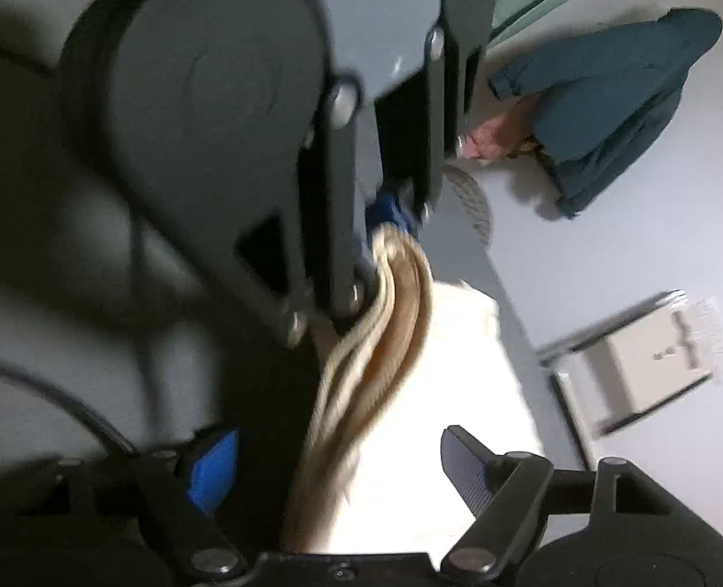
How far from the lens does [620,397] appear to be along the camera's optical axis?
1390mm

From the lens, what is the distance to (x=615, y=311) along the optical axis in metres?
1.436

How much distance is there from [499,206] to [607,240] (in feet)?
1.457

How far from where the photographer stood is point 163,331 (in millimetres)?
139

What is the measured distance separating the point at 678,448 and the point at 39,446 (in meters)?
1.862

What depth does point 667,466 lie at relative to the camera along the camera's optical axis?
1301mm

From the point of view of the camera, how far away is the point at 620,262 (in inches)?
55.79

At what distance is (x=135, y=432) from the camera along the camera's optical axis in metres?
0.114

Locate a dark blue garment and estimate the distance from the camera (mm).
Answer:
(618, 98), 1080 mm

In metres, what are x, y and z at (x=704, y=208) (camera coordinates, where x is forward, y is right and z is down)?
(1.231, 1.272, -0.345)

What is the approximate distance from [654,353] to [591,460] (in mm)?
524

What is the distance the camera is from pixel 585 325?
1497 millimetres

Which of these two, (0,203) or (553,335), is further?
(553,335)

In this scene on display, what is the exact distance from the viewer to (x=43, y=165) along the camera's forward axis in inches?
4.81

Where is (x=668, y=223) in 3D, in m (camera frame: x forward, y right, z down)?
(1.309, 1.134, -0.281)

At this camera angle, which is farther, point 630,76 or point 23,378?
point 630,76

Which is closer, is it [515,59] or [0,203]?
[0,203]

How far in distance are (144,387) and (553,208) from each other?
65.19 inches
